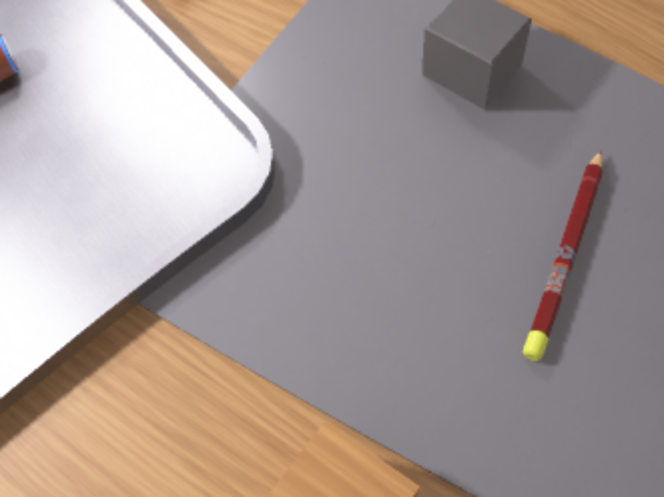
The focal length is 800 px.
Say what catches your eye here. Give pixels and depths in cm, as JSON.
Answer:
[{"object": "pencil", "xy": [564, 261], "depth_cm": 30.2}, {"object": "tray", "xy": [1, 179], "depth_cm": 34.3}]

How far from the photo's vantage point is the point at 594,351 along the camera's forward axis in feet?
0.959

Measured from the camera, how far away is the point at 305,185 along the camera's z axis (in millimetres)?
333

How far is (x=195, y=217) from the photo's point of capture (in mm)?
326

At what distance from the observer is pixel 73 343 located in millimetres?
300

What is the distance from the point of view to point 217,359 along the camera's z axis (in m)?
0.304

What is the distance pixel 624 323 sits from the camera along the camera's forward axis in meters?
0.297
